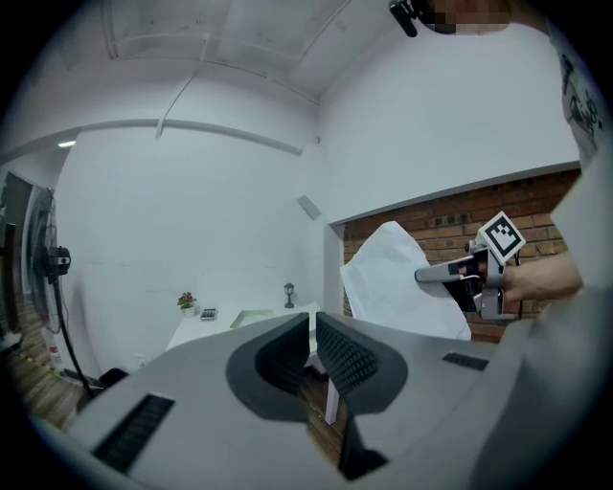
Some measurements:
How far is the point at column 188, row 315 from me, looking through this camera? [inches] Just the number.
27.6
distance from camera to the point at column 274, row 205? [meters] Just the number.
1.137
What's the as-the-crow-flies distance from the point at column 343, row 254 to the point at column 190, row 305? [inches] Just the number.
47.5
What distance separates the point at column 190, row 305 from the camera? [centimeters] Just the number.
71.4
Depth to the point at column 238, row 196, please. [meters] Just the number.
0.990
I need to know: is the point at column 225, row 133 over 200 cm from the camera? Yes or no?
no
